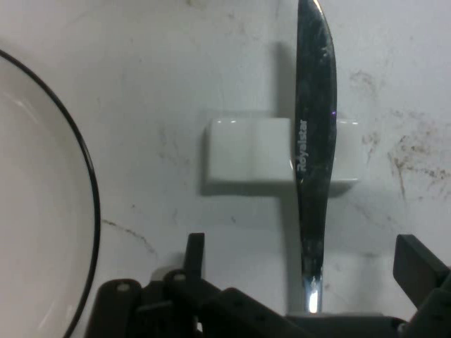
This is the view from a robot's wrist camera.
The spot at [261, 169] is 16 millimetres above the table.
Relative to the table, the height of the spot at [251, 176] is 16 millimetres.
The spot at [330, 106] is 24 millimetres above the table.
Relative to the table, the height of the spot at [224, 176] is 16 millimetres.
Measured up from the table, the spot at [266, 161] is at 16 millimetres.
